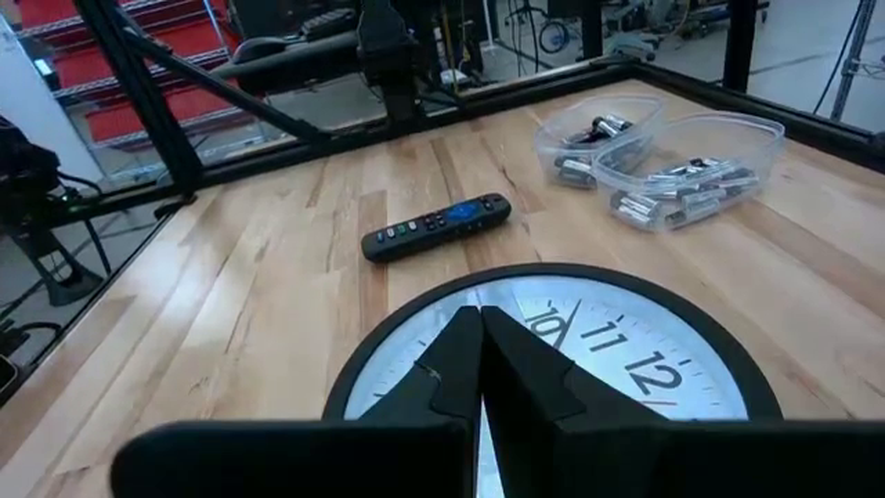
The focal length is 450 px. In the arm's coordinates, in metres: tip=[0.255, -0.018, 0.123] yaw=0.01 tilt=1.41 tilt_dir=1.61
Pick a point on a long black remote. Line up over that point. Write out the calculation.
Long black remote: at (480, 213)
Going straight down, the gripper lands: below the image
Error right in the image: about 0.005 m
Error up in the image: about 0.281 m
Image right, in the arm's axes = (cos(yaw), sin(yaw)) = (cos(0.01), sin(0.01)) = (1.000, 0.010)
Image up, in the arm's axes = (-sin(yaw), cos(yaw)) = (-0.010, 1.000)
Move = error right * image right + error up * image up = 0.005 * (1.000, 0.010) + 0.281 * (-0.010, 1.000) = (0.002, 0.281) m
New position = tip + move = (0.255, -0.018) + (0.002, 0.281) = (0.257, 0.263) m
Length of the move = sqrt(0.002^2 + 0.281^2) = 0.281 m
Lined up to begin with (within 0.02 m)? 0.281 >= 0.02, so no
